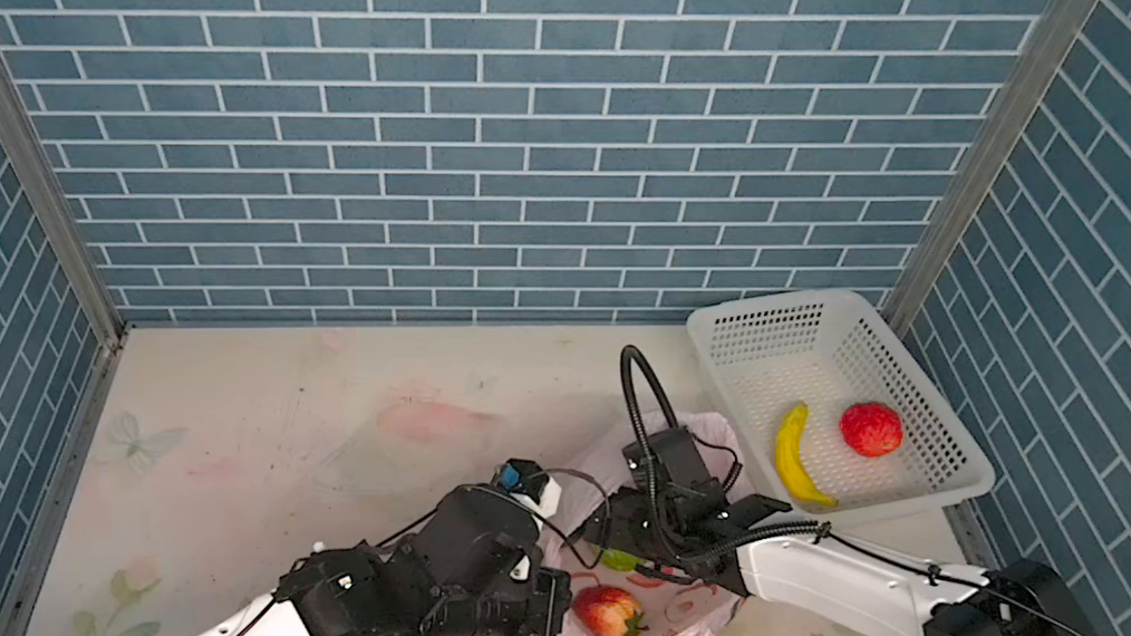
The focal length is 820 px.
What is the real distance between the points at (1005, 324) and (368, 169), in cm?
82.9
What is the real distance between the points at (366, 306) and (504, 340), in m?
0.219
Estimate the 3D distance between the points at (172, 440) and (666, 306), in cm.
74.3
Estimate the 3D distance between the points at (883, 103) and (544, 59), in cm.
42.2
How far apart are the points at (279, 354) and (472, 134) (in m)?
0.437
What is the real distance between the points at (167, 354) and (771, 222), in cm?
89.3
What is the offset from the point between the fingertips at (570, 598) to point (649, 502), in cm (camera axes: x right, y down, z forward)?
7.2, -8.3, 0.9
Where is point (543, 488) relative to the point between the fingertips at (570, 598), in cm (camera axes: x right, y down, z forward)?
-2.8, -10.3, -5.3
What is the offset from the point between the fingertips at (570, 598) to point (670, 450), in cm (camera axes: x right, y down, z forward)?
9.0, -13.0, 0.6
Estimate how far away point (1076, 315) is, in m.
0.908
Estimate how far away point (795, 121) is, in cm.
101.7
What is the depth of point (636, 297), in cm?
124.8
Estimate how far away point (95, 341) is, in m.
1.263
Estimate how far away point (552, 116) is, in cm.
101.3
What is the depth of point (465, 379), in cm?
118.1
